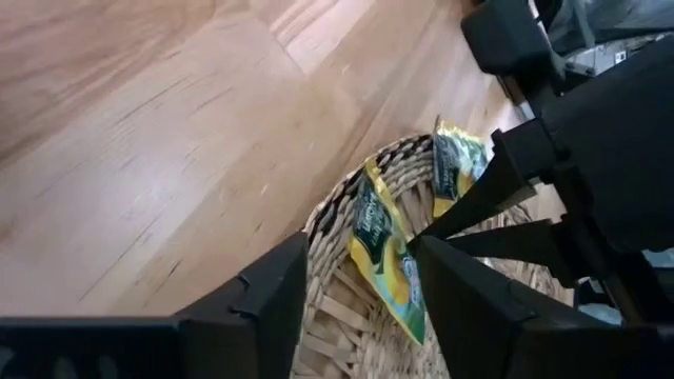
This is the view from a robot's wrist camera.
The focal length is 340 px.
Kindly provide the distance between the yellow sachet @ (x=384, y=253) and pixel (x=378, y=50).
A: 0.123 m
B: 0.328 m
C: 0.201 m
A

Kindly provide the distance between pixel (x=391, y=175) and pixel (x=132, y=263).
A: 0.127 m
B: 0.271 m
A

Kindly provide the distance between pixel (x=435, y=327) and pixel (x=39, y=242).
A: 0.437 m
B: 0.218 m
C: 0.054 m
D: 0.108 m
D

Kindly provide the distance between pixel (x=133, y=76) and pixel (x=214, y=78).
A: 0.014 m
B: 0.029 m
B

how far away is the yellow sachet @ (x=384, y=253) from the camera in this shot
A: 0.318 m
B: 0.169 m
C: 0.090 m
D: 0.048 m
B

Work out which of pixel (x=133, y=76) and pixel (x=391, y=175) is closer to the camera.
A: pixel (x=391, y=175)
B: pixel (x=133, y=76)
B

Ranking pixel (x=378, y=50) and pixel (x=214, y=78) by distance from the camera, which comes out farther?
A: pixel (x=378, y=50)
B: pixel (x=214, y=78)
A

